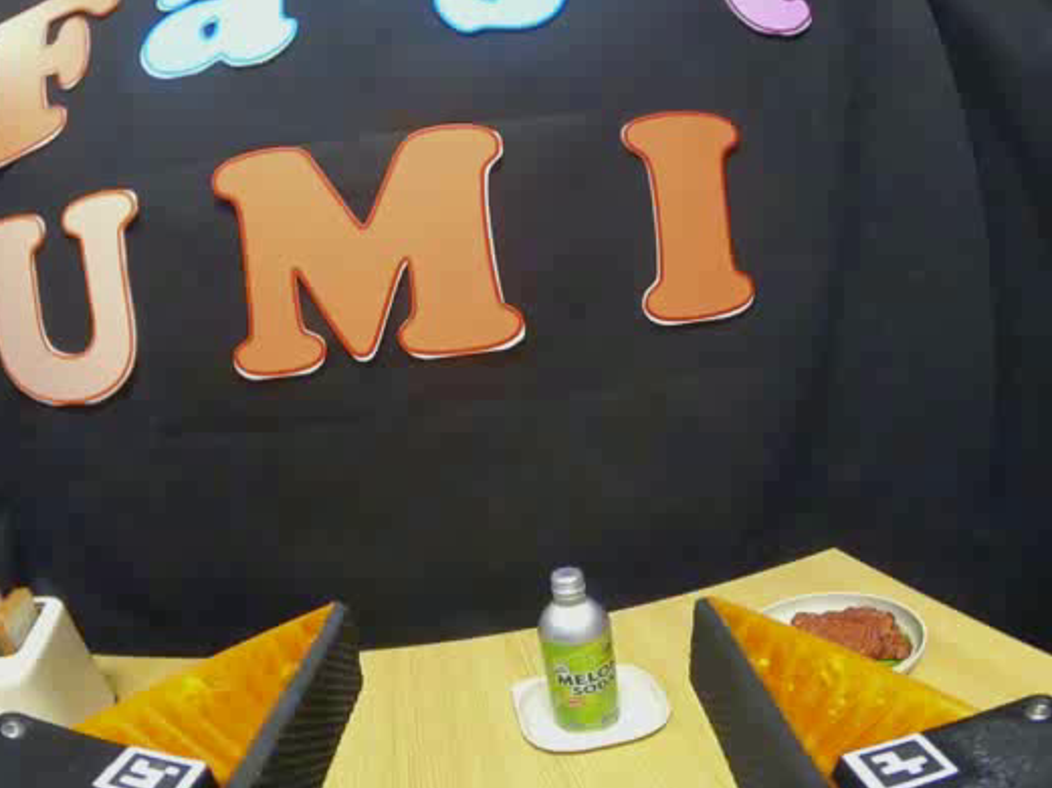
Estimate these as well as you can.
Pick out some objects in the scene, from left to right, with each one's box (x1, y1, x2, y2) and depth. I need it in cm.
1. orange letter: [212, 125, 525, 380]; 74.8 cm
2. white square plate: [511, 663, 670, 754]; 51.0 cm
3. green bottle: [539, 568, 620, 731]; 46.7 cm
4. orange letter: [622, 111, 755, 325]; 80.2 cm
5. red food: [792, 606, 913, 663]; 51.1 cm

